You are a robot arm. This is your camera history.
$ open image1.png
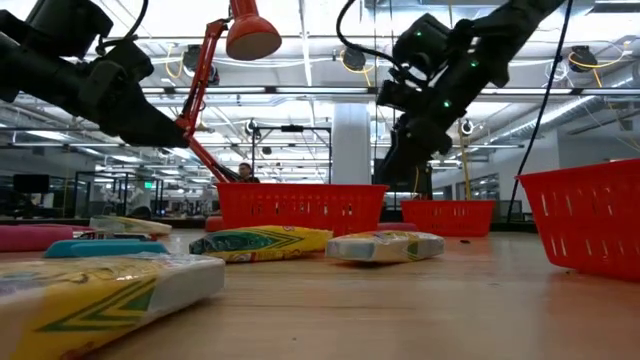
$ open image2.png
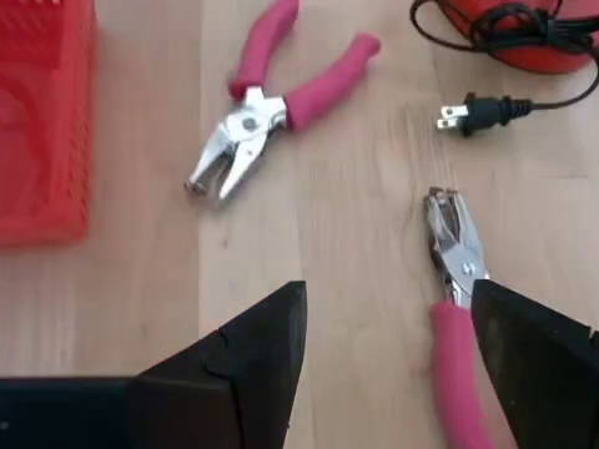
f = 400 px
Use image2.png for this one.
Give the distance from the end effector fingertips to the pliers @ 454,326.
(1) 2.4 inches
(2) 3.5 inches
(2) 3.5 inches
